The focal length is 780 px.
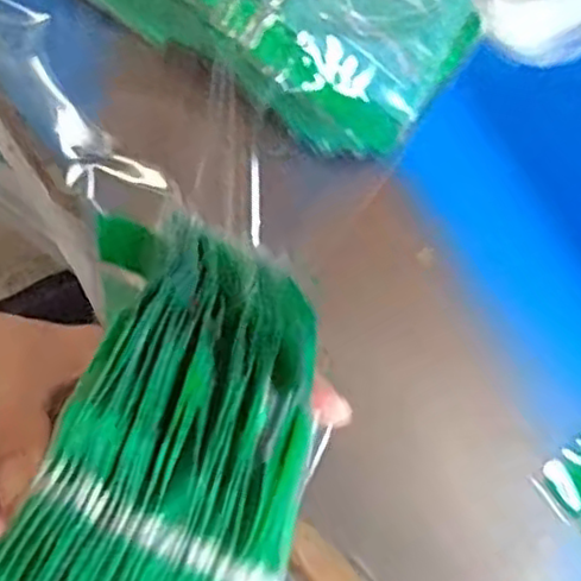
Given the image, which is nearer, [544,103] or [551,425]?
[551,425]

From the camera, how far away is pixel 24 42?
0.484 m

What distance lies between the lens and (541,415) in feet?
1.489

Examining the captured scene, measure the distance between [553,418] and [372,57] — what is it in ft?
0.740

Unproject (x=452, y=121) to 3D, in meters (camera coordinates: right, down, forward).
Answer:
(0.098, -0.103, 0.479)

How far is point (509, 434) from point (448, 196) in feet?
0.449

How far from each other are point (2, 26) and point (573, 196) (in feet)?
1.231

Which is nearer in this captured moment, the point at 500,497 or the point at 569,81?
the point at 500,497

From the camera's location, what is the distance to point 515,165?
0.490m

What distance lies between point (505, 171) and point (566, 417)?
146 mm

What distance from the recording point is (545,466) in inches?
17.40

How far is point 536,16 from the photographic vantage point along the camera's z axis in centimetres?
51.2

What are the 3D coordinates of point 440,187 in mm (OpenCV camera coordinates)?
(89, -62, 472)

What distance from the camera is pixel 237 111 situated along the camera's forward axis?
44.2cm

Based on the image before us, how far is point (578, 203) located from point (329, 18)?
0.628ft

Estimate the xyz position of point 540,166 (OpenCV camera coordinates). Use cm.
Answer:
(15.3, -7.7, 49.5)

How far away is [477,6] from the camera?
504 mm

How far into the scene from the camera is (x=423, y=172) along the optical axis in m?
0.469

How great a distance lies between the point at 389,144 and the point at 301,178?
0.056 meters

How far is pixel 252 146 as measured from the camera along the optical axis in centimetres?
44.8
